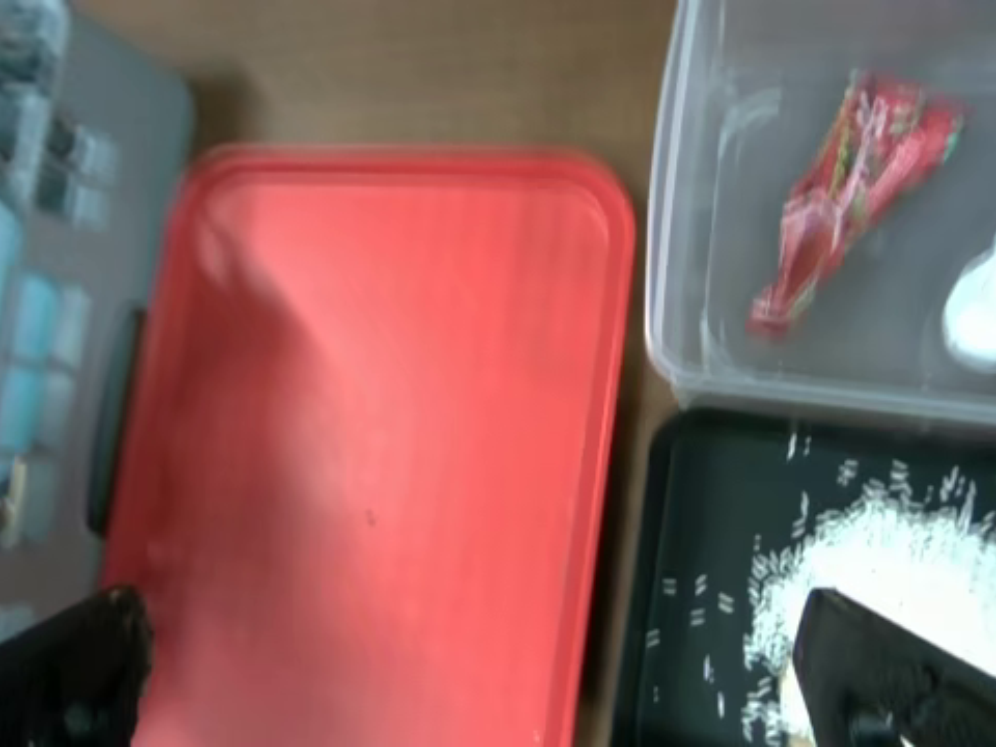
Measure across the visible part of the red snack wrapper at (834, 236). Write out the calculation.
Physical size ≈ 13.4 cm
Edge pixels: (779, 337), (916, 88)
Apparent size = √((916 - 779)² + (337 - 88)²) = 284 px
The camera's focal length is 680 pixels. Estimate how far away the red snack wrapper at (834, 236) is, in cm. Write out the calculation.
Distance from the camera = focal length × physical size / apparent size = 680 × 13.4 / 284 = 32.1 cm
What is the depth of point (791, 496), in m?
0.32
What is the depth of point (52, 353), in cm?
38.6
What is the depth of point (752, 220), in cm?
34.1
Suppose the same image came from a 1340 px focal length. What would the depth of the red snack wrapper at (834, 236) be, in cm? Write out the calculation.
Distance from the camera = focal length × physical size / apparent size = 1340 × 13.4 / 284 = 63.2 cm
